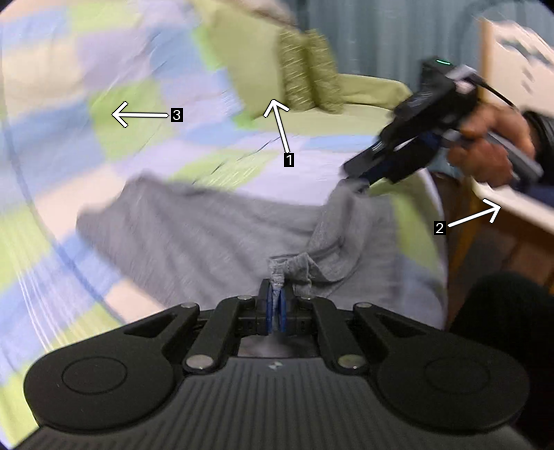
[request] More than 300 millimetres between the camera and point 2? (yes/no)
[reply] Yes.
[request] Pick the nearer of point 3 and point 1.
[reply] point 3
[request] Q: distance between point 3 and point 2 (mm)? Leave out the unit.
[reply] 857
